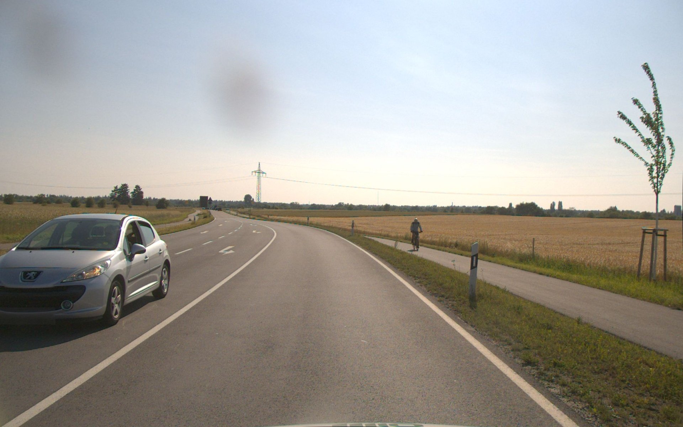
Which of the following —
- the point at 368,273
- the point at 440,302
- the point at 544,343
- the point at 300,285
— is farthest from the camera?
the point at 368,273

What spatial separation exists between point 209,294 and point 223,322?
2867 mm

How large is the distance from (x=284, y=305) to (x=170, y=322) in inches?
80.5

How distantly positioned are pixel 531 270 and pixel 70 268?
56.5ft

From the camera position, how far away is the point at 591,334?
7.76 m

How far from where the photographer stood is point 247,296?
10748 millimetres

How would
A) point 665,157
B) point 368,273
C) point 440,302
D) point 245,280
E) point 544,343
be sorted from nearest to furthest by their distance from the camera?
point 544,343, point 440,302, point 245,280, point 368,273, point 665,157

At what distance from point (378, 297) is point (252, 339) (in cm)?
410

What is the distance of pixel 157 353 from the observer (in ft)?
21.0

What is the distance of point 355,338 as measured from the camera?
23.1 ft

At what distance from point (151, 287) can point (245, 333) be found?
9.37ft

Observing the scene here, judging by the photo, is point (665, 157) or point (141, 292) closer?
point (141, 292)

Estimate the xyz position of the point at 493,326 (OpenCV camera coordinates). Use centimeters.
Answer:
(198, 151, 779)

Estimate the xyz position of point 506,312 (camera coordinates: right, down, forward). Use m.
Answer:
(2.48, 1.53, 8.96)

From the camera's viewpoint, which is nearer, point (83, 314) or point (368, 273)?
point (83, 314)

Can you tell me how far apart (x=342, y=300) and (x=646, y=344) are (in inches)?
189

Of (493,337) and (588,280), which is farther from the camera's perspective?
(588,280)

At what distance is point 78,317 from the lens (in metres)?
7.36

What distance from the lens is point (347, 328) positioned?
304 inches

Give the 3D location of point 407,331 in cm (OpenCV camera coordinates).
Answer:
(80, 153, 759)

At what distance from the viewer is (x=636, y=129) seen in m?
17.9

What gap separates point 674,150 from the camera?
17468mm

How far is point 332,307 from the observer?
30.9 feet
